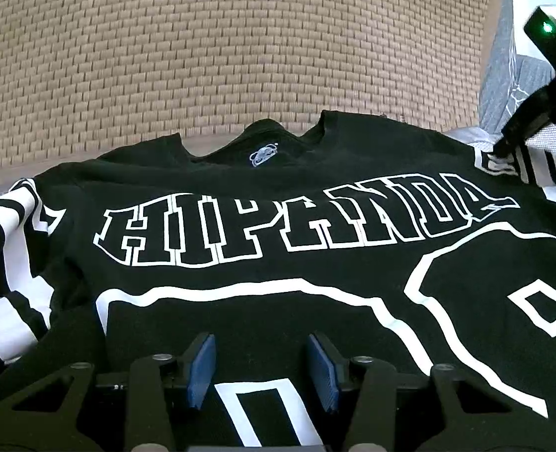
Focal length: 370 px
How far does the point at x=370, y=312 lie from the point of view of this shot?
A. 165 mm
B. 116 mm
A. 165 mm
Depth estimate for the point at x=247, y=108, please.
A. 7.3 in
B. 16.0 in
B. 16.0 in
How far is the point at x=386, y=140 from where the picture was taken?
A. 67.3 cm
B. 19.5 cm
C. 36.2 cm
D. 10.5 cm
C. 36.2 cm
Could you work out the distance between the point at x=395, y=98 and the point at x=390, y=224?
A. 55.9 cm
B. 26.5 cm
B. 26.5 cm
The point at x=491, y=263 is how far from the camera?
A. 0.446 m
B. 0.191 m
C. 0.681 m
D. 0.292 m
B. 0.191 m
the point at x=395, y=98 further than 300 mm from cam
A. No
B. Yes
B. Yes
